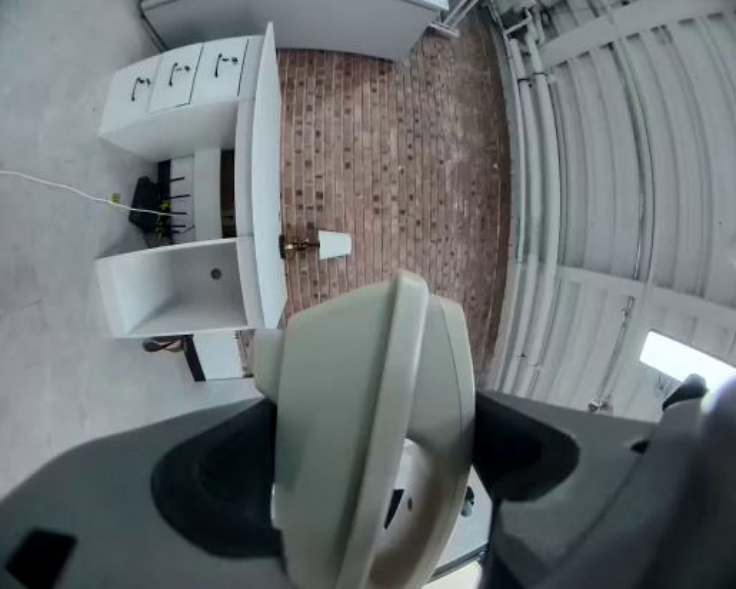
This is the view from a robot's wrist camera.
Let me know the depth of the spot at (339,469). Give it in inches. Its depth is about 2.9 in.
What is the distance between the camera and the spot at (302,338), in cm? The depth is 8.6 cm.
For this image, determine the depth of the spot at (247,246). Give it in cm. 64.2 cm.
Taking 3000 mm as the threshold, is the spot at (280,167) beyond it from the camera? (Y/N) N.
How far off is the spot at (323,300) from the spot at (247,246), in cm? ~72.5 cm
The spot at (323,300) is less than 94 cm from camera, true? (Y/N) N.
